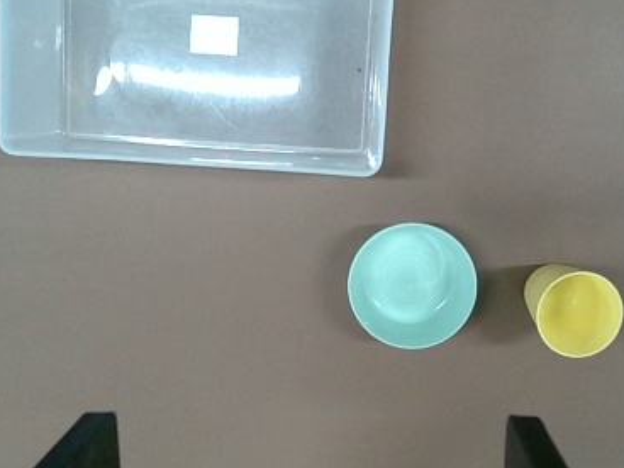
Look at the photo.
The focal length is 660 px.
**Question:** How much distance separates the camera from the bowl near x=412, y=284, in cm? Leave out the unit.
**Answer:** 65.1

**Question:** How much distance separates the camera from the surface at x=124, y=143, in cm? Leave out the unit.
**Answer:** 64.7

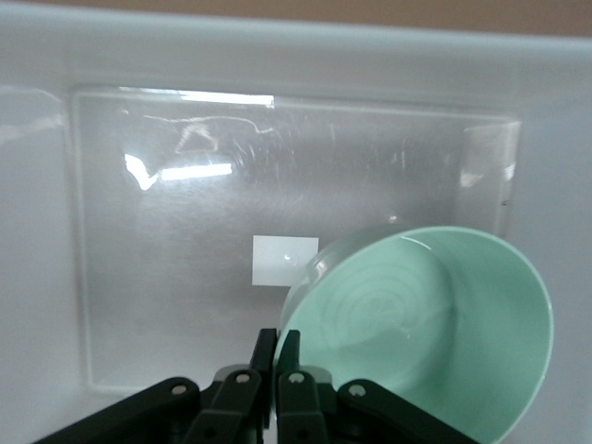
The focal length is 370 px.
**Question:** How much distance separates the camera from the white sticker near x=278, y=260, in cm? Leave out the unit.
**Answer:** 25.3

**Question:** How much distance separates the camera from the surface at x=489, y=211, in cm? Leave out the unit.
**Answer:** 25.1

